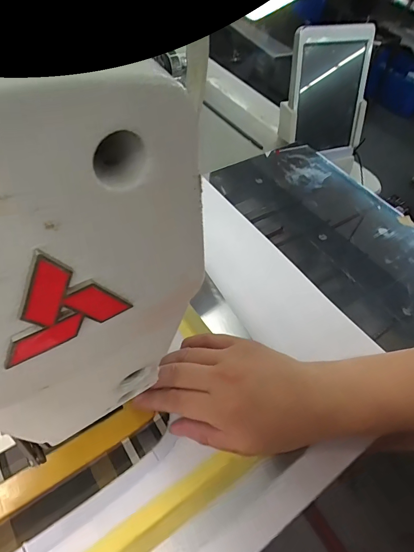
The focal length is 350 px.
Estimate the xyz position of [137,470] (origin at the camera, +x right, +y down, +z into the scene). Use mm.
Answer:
(-49, 139, 252)

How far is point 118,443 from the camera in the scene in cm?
26.4

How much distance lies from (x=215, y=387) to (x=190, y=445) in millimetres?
55

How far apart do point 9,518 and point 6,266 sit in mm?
234

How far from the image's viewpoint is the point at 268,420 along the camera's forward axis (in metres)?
0.242

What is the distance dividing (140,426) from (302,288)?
8.04 inches

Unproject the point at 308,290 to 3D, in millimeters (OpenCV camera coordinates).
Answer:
(105, 15, 364)

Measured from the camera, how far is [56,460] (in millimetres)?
251

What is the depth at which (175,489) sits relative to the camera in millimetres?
245

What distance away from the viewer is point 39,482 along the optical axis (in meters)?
0.243

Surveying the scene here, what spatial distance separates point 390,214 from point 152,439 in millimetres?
379

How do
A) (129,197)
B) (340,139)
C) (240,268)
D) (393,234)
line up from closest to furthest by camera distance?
(129,197) < (240,268) < (393,234) < (340,139)

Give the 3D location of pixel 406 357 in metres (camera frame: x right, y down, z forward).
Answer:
(0.155, 0.063, 0.274)

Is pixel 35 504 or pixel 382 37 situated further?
pixel 382 37

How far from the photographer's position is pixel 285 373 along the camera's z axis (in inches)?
9.94

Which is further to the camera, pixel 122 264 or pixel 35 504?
pixel 35 504

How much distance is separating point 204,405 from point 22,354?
16.9 centimetres

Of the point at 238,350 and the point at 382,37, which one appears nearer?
the point at 238,350

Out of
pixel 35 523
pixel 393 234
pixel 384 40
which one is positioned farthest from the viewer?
pixel 384 40

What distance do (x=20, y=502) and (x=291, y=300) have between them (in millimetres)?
273

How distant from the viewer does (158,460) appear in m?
0.257

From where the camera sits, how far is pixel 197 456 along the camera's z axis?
259mm

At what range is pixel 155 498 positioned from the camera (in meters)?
0.240
